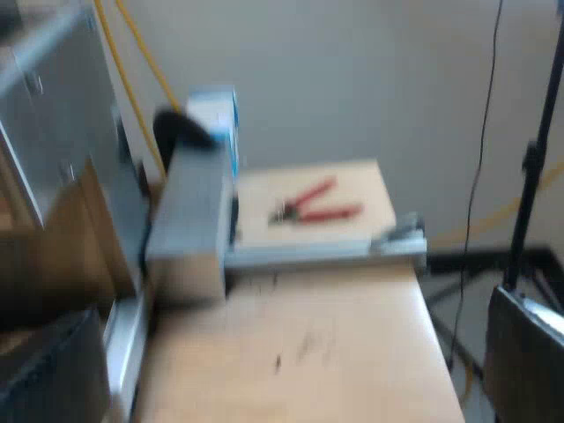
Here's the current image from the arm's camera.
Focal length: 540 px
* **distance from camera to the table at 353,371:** 53 cm
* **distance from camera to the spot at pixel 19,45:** 41 cm
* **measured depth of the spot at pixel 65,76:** 46 cm
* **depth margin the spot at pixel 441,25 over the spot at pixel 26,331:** 75 cm
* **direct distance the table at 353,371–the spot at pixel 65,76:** 38 cm
